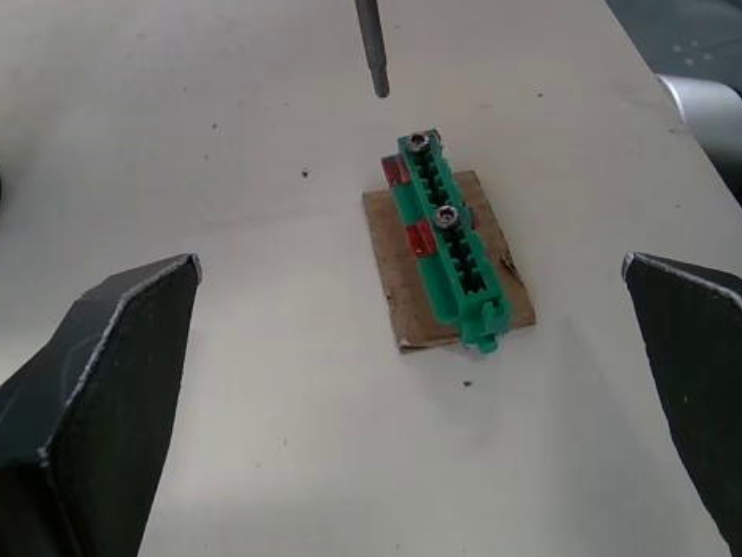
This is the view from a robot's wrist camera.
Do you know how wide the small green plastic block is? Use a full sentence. The breadth of the small green plastic block is about 13 mm.
